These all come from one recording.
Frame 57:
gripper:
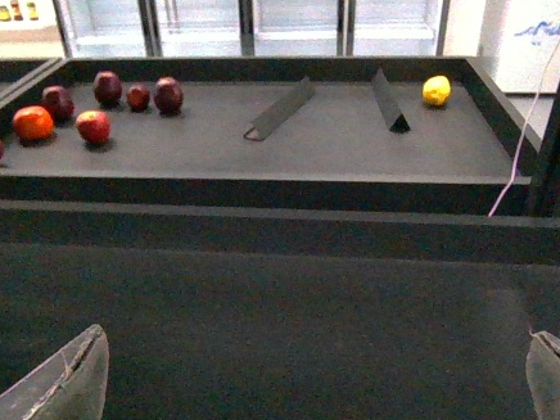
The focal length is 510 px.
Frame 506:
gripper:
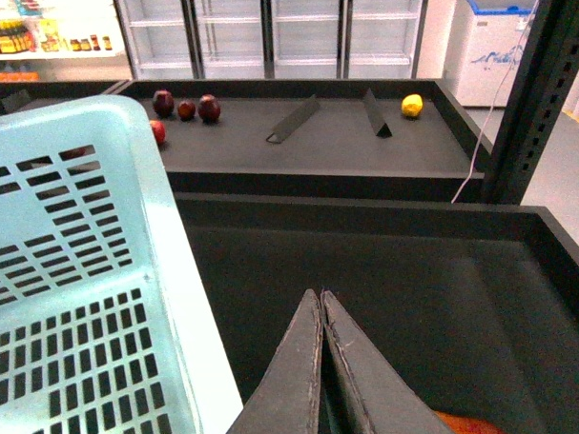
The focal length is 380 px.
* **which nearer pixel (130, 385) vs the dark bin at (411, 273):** Pixel (130, 385)
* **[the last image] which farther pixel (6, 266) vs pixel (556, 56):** Pixel (556, 56)
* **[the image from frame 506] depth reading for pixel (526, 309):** 0.628 m
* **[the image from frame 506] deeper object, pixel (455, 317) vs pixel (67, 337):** Pixel (455, 317)
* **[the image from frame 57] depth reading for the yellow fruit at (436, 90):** 1.356 m
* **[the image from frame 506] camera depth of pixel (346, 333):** 0.079 m
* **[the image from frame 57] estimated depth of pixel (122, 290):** 0.744 m
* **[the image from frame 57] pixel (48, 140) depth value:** 1.215 m
